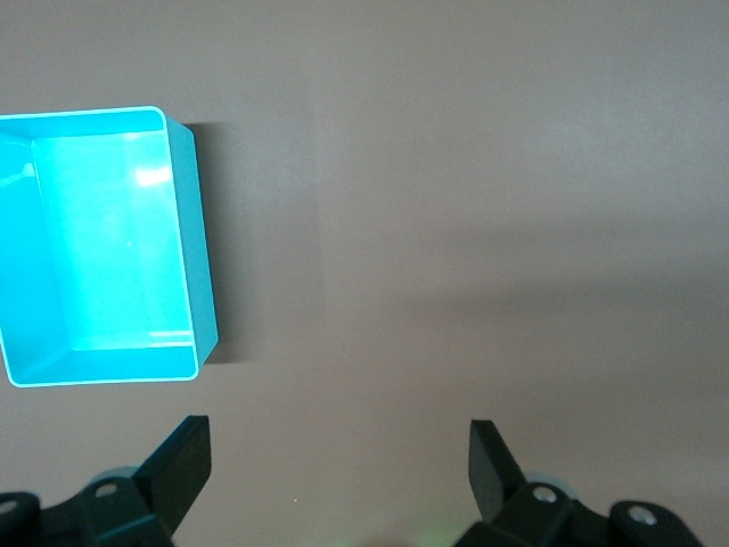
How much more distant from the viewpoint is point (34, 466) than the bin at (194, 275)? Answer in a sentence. Measured from the camera, point (34, 466) sits behind the bin at (194, 275) by 0.125 meters.
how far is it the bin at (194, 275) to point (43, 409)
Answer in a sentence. A string stretched from the bin at (194, 275) to point (43, 409) would measure 0.356 meters.
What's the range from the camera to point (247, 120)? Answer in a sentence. The camera's distance to point (247, 120) comes out to 0.578 meters.
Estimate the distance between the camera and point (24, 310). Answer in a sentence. Point (24, 310) is at a depth of 0.567 meters.
